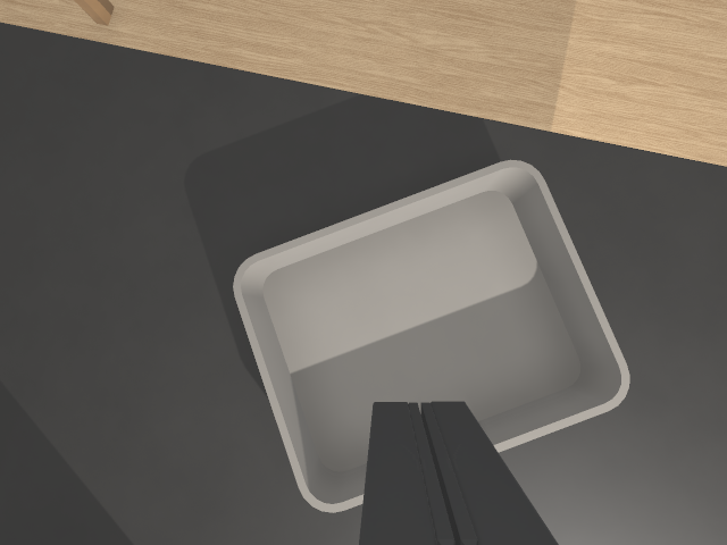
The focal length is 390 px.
Robot, is the bin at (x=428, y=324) under 0.1 m from your finger tips? (Y/N)
N.
If we only count the gripper's forward direction, how far is the surface at (x=326, y=531) from the fingertips? No need to be exact.
Around 0.20 m.
What's the spacing between the jaw tips and the surface at (x=398, y=190)? No need to be exact.
Around 0.27 m.
how much up/down does the arm need to go, in the gripper frame, to face the surface at (x=381, y=234) straight on
No need to be exact.
Up 0.05 m.
If the gripper moves 0.17 m in the direction it points, is it still short of the surface at (x=381, y=234), or not? (Y/N)
Y.
